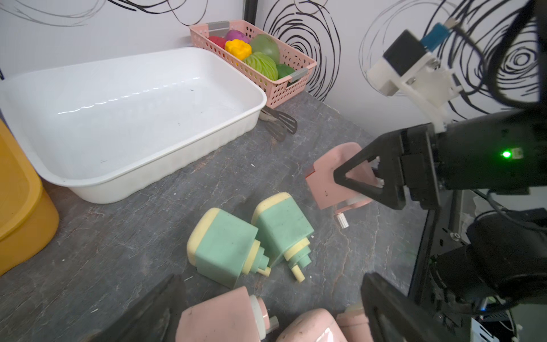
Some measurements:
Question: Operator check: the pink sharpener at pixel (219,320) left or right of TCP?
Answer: left

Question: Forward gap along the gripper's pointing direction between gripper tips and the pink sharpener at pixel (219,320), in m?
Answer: roughly 0.029 m

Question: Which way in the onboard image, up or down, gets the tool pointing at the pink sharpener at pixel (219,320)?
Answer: down

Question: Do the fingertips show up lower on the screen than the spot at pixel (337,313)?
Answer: no

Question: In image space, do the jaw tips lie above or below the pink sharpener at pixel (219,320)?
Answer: above

